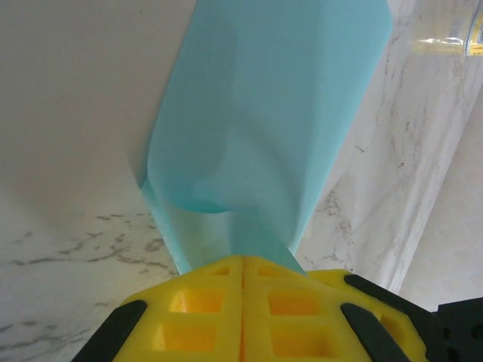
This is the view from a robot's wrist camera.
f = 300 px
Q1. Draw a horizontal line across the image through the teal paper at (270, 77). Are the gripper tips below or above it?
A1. The gripper tips appear below the teal paper at (270, 77) in the image.

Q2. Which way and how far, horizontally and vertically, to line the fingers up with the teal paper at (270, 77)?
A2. 0.3 in to the right and 2.2 in up, then it's aligned.

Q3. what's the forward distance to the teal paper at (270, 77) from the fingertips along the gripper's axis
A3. Estimated 1.1 in.

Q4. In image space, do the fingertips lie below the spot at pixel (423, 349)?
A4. No.

